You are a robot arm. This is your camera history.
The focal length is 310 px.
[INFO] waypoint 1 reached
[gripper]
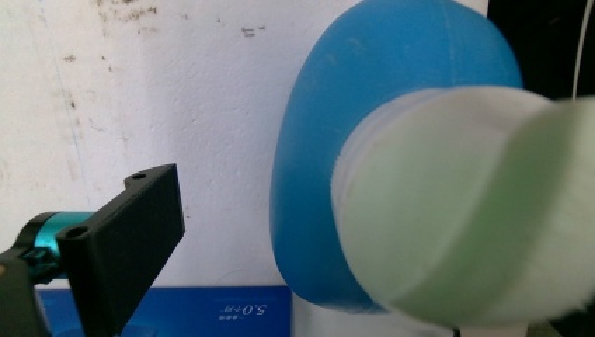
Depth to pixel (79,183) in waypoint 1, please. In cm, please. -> 23.5 cm
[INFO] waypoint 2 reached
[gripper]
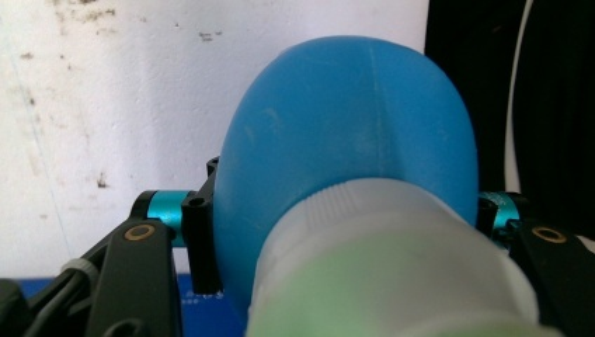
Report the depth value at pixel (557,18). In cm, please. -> 25.9 cm
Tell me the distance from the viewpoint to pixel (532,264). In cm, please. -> 7.5 cm
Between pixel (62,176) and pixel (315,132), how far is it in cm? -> 25.2 cm
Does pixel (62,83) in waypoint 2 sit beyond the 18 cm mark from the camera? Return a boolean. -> True
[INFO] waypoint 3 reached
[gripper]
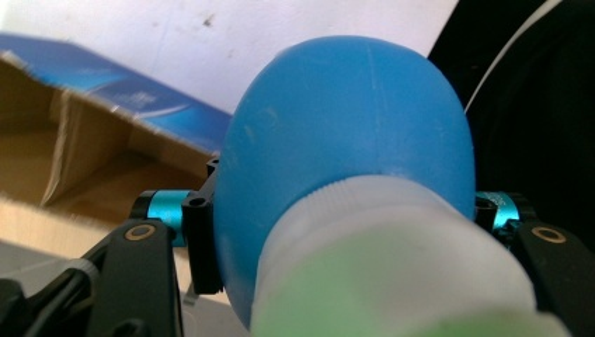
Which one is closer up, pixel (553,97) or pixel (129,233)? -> Pixel (129,233)
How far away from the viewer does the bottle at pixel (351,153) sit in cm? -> 8.1 cm
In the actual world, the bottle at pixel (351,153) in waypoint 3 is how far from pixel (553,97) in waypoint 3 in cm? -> 44.3 cm
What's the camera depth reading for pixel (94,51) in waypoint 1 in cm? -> 21.2 cm
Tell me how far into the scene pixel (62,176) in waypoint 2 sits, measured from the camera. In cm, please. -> 24.3 cm
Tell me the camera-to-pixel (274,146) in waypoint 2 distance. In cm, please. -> 8.6 cm
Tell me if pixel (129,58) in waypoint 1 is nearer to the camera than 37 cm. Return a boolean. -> True
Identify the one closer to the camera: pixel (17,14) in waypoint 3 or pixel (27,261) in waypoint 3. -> Pixel (17,14) in waypoint 3
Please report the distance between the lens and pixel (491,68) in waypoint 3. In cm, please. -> 44.1 cm
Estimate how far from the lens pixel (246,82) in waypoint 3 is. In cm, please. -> 37.4 cm
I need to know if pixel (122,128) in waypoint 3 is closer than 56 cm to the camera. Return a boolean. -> True
